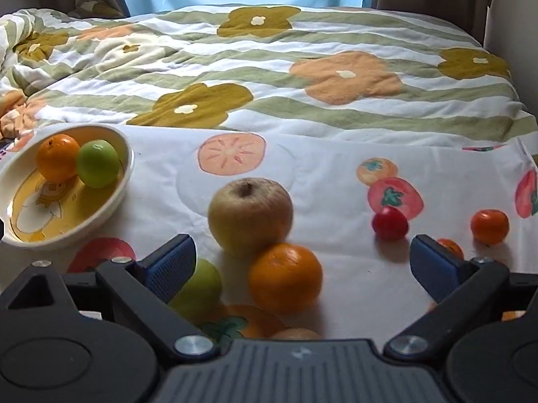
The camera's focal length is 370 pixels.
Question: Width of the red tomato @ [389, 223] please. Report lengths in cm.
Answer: About 3.2 cm

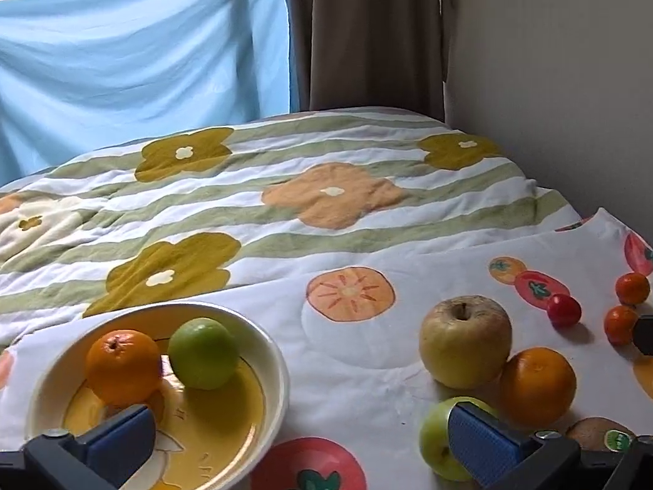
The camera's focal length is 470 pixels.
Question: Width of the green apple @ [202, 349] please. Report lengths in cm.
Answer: About 5.3 cm

